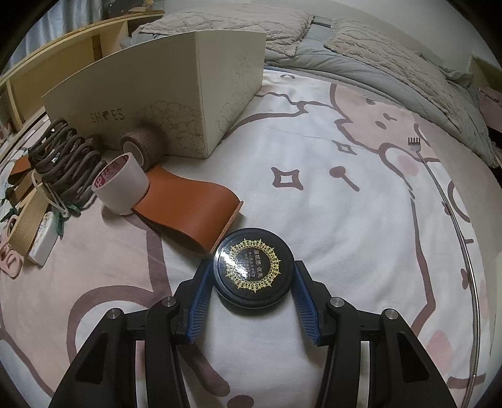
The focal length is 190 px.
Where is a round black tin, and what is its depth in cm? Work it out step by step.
Location: (253, 264)
Endpoints: (213, 260), (292, 276)
Apparent span = √((292 − 213)² + (276 − 260)²) = 81 px
Actual span ≈ 4.4 cm
Distance from the camera = focal length × actual span / apparent span = 190 × 4.4 / 81 = 10.3 cm
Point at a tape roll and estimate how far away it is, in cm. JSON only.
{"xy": [122, 183], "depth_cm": 11.2}
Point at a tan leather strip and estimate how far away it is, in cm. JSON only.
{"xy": [199, 210], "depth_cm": 11.2}
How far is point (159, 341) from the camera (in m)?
0.05
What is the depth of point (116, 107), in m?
0.13
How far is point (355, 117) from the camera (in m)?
0.27
